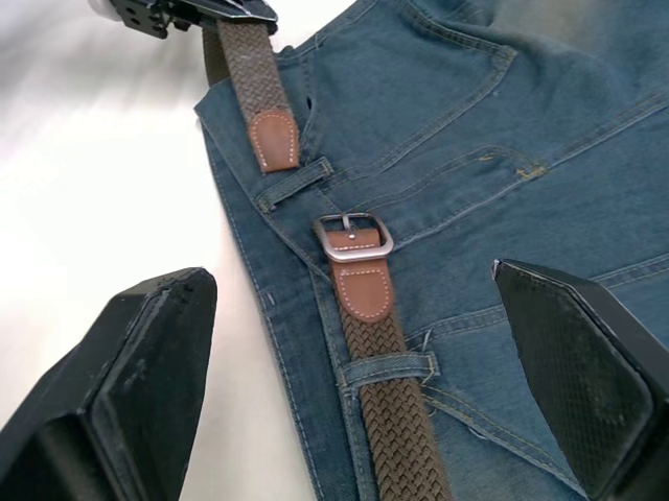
Camera distance of point (529, 84)? Give it in millimeters.
about 316 millimetres
I want to know how far point (104, 318) is from the camera. Give it in millimeters.
about 67 millimetres
In this picture, how far from the camera is point (348, 28)? Give it in millimeters.
about 358 millimetres
How far back from point (317, 370) is point (423, 20) along the optical axis? Give it in millimeters.
about 168 millimetres
Guess how far point (474, 129) is from the lens. Give it in millimeters.
about 300 millimetres
depth from camera for point (624, 245)
Give it in millimeters.
about 254 millimetres
